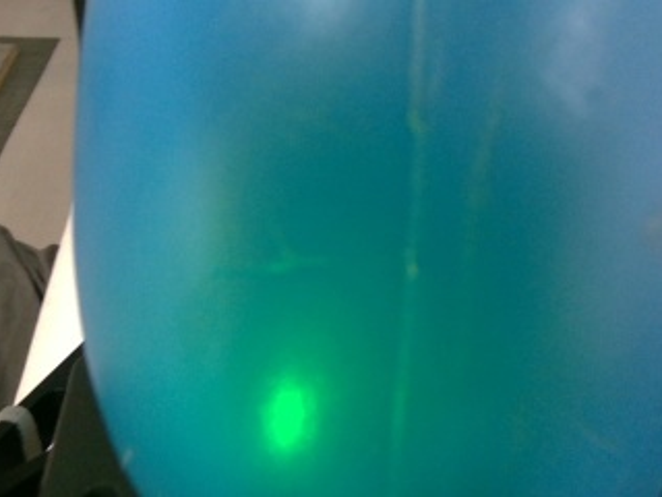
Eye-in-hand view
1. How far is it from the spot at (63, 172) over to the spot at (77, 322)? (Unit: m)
about 1.12 metres
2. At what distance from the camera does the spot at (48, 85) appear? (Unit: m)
about 1.43 metres
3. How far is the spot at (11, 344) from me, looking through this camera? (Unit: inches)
about 13 inches
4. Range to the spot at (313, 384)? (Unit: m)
about 0.05 metres
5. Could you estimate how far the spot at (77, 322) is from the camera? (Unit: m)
about 0.31 metres
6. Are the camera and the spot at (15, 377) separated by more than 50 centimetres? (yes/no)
no
